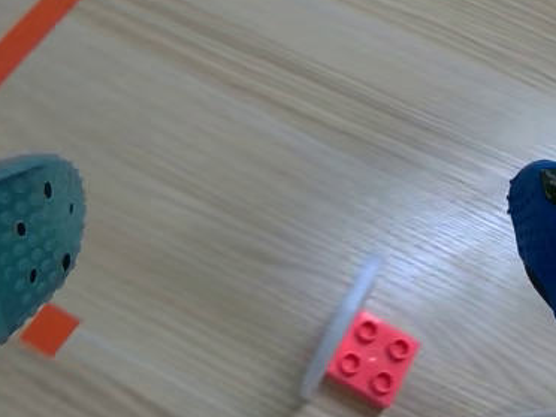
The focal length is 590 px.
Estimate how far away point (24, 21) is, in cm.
33.8
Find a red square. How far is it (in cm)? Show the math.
Location: (374, 356)
Edge pixels: (356, 391), (391, 326)
Size in pixels = √((391 − 356)² + (391 − 326)²) = 74 px
True size ≈ 3.2 cm
Depth = focal length × true size / size in pixels = 590 × 3.2 / 74 = 25.5 cm
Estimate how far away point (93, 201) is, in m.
0.297
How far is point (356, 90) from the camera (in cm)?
34.4
